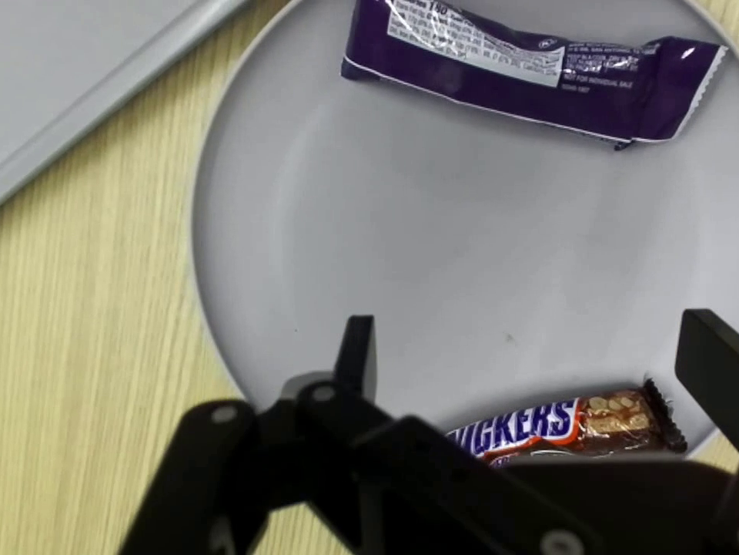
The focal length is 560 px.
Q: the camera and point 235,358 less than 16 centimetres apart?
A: No.
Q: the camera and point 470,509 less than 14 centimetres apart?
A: Yes.
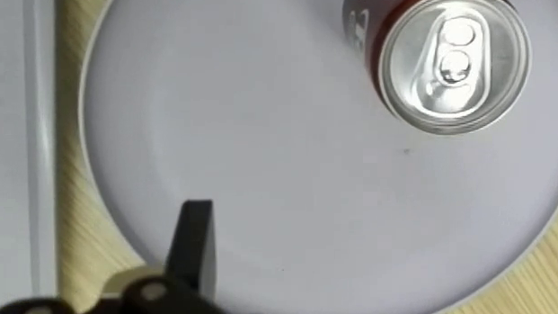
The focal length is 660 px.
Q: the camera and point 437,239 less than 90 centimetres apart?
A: Yes.
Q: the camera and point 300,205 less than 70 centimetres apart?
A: Yes.
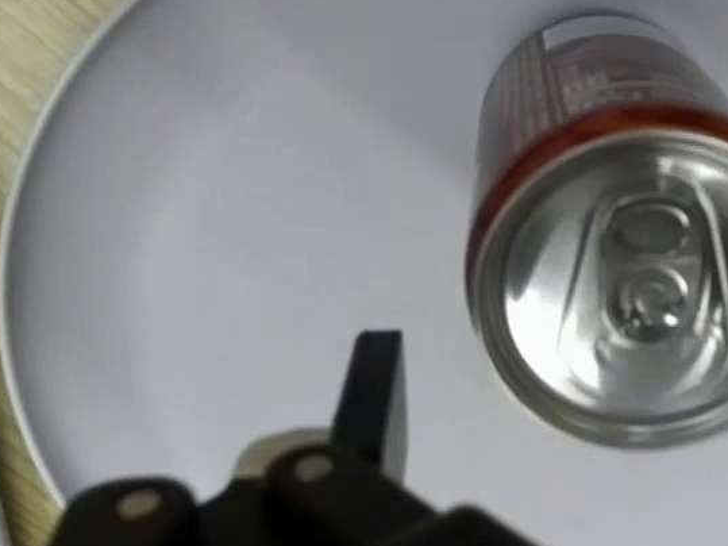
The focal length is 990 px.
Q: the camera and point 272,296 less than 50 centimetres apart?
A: Yes.
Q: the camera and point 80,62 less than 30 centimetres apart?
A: Yes.
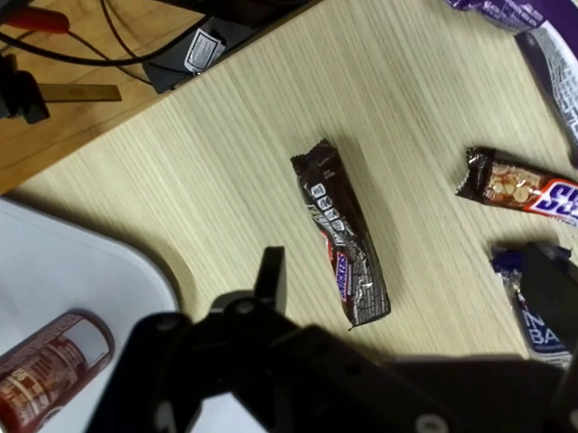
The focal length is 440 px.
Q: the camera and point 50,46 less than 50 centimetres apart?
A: No.
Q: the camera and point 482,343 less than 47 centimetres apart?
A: Yes.
